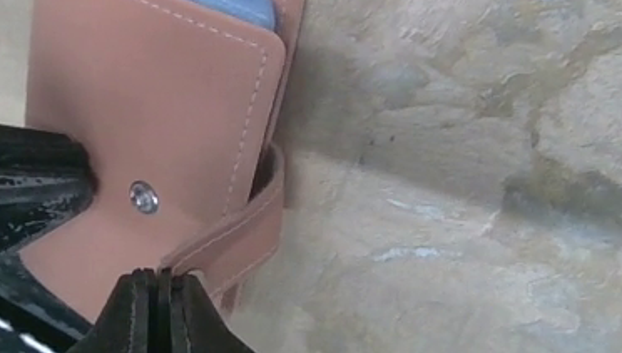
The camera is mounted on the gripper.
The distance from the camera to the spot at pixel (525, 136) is 16.4 cm.
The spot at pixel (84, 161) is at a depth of 18.0 cm.
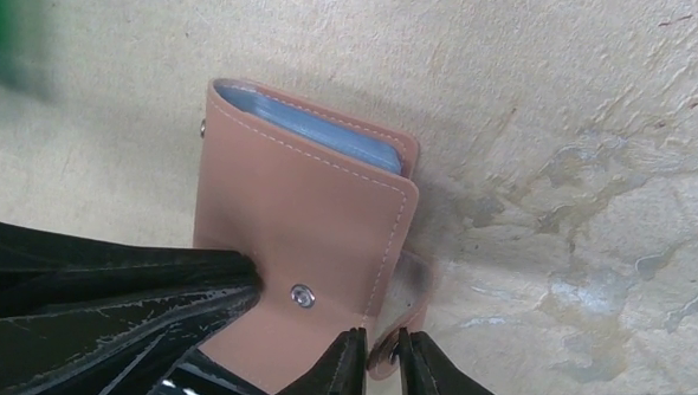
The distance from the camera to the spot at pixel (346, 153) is 15.8 cm.
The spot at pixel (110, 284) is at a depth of 13.3 cm.
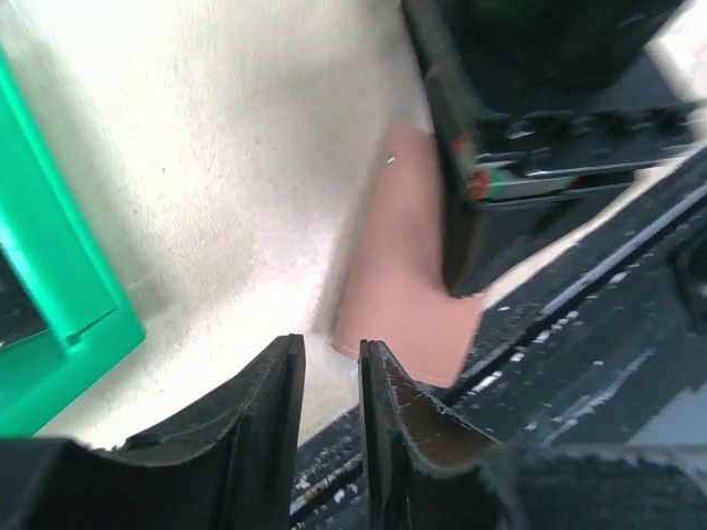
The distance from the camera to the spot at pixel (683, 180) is 31.8 cm.
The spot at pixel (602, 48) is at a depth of 12.4 cm.
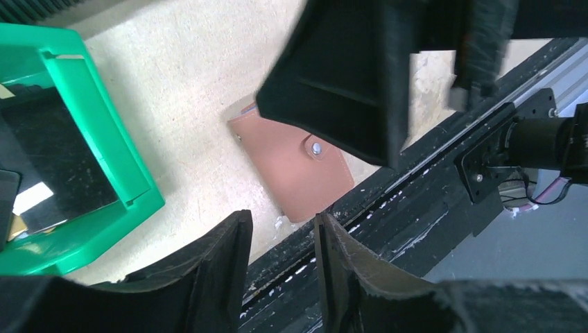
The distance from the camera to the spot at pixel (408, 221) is 34.2 cm.
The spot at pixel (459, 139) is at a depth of 36.4 cm.
